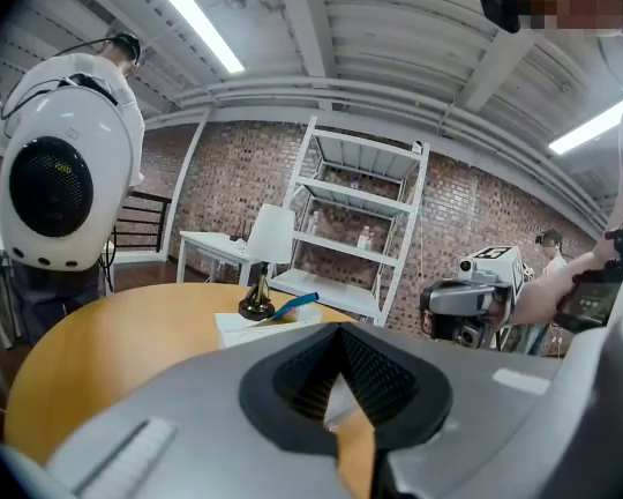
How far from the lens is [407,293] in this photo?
1894mm

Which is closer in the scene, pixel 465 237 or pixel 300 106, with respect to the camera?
pixel 465 237

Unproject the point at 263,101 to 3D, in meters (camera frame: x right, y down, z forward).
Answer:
(-0.823, -2.300, 2.193)

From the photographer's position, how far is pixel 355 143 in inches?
52.60

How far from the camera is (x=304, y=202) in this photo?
6.922 feet

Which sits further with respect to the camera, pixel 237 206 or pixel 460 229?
pixel 237 206

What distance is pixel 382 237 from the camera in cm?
194.6

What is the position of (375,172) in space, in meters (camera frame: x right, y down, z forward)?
(0.768, -0.941, 1.908)

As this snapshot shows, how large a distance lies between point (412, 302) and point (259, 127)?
10.606ft

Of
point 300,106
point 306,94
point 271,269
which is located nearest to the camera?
point 271,269

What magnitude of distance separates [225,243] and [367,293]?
61.75 inches

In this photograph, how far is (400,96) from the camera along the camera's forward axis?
1302mm

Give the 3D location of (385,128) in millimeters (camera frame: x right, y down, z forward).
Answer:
(951, -1604, 1864)

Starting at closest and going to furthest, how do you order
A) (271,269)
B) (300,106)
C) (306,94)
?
1. (271,269)
2. (306,94)
3. (300,106)

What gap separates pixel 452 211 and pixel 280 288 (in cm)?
214.0

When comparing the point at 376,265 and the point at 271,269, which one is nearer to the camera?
the point at 271,269

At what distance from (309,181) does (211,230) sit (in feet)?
6.13

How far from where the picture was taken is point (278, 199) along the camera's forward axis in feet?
7.22

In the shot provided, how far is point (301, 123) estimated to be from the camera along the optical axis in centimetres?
211.4

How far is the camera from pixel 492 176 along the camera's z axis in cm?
149.6

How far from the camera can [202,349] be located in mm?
409

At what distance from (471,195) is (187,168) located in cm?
430.3

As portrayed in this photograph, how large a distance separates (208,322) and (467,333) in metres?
0.66
